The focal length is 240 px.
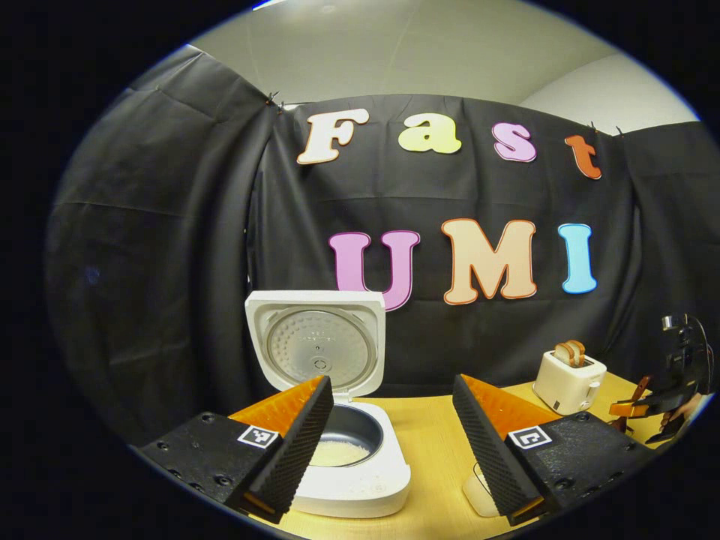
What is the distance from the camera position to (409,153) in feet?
2.645

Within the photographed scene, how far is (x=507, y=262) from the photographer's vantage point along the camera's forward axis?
728mm

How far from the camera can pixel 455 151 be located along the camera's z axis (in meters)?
0.767

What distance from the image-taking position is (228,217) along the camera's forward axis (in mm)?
729

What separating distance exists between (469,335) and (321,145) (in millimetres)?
1033

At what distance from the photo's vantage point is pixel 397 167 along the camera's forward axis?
81.4 centimetres

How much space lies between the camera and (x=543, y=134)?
684 mm

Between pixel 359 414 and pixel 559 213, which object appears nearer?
pixel 359 414

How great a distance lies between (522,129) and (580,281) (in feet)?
2.623

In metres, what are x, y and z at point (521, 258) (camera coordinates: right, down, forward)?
(0.574, -0.050, 0.717)

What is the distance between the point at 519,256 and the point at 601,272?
0.449 metres

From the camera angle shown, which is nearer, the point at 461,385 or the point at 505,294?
the point at 461,385

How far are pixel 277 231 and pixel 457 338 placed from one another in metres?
0.788

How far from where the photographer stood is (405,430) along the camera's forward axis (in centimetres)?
49.1

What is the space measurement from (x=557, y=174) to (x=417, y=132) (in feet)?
2.084

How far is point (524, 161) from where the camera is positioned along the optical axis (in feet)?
2.336

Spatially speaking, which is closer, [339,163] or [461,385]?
[461,385]

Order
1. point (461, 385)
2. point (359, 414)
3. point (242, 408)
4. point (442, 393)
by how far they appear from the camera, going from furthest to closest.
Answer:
point (442, 393)
point (242, 408)
point (359, 414)
point (461, 385)

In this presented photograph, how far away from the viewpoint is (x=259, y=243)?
0.821m

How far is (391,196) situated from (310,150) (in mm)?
438

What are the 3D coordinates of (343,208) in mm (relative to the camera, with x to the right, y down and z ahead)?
(-67, -256, 864)

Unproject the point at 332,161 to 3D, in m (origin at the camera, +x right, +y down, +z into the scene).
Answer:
(-0.123, -0.491, 0.872)

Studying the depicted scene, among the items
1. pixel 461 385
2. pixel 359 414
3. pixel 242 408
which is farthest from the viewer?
pixel 242 408
